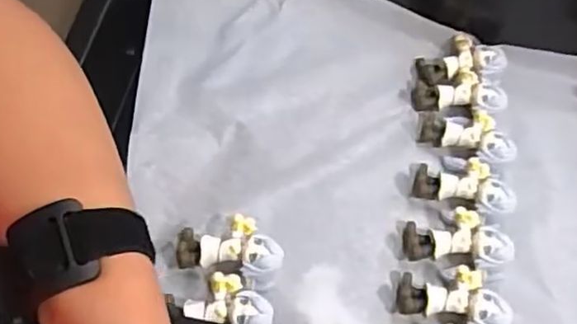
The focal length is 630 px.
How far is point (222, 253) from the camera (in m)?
0.373
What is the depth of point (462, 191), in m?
0.414
